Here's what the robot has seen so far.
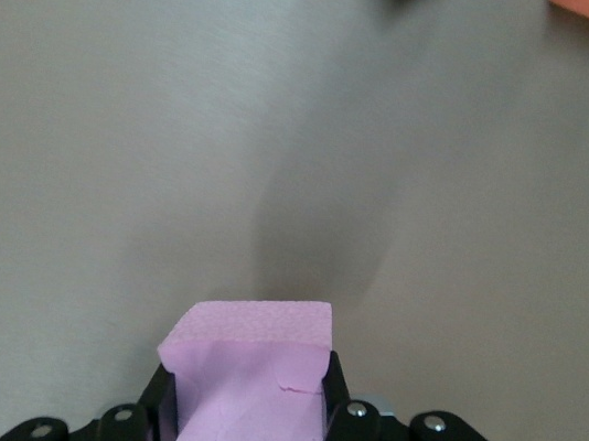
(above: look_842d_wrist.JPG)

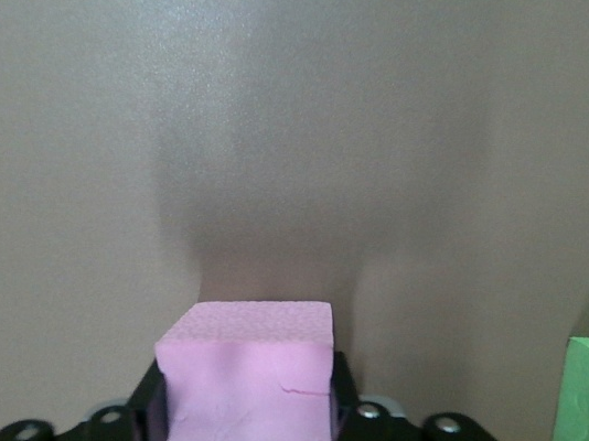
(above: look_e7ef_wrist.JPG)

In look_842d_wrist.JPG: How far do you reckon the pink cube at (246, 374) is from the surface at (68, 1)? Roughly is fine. It's about 22 cm.
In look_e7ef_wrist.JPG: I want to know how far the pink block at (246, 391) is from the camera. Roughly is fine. Close to 14 cm.
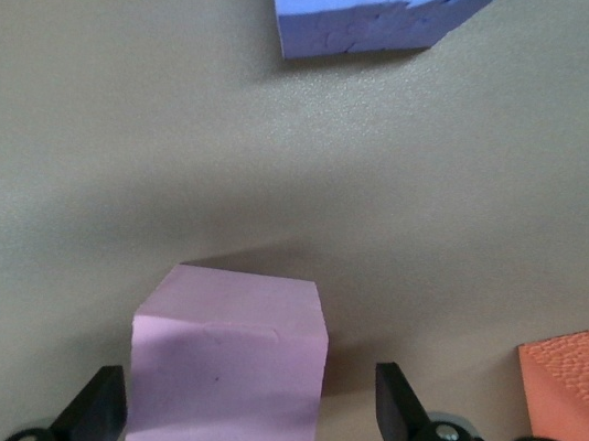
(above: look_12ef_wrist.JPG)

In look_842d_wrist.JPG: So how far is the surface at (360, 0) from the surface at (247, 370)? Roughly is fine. Around 22 cm.
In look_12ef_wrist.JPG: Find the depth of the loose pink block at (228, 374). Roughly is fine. 13 cm or so.
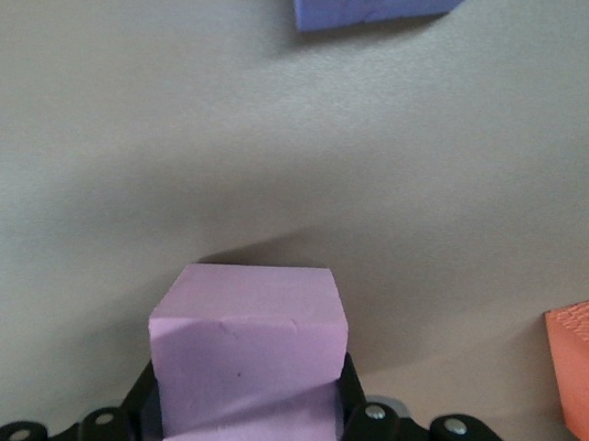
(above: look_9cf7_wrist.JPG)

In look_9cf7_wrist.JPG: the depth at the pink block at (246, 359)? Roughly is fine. The depth is 13 cm.
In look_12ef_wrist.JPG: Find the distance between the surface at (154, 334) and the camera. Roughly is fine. Approximately 13 cm.
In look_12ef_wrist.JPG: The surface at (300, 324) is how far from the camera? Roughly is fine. About 14 cm.
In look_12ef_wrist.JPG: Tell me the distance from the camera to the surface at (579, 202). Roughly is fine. Looks like 19 cm.
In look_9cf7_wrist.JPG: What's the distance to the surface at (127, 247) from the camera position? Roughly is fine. I'd estimate 19 cm.
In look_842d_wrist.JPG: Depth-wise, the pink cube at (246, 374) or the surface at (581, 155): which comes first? The pink cube at (246, 374) is closest.
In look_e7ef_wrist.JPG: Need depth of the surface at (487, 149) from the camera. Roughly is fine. The camera is 20 cm from the surface at (487, 149).
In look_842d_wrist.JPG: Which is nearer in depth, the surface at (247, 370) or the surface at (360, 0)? It looks like the surface at (247, 370) is nearer.
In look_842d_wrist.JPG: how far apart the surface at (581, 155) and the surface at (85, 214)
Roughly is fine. Approximately 31 cm.
